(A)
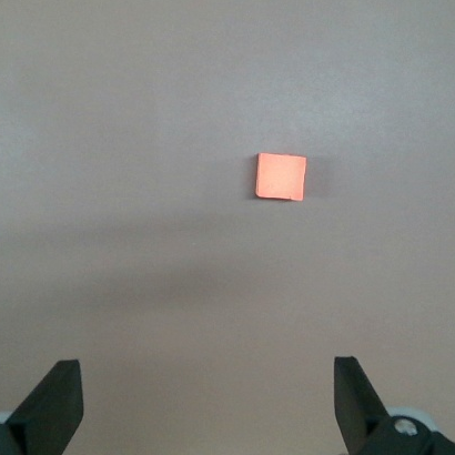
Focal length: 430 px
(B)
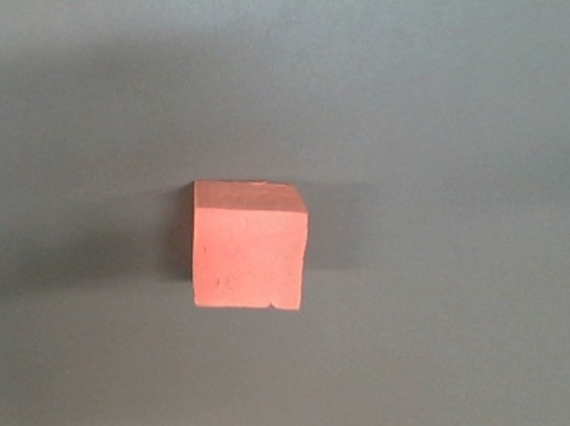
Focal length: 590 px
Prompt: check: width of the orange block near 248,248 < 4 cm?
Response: No

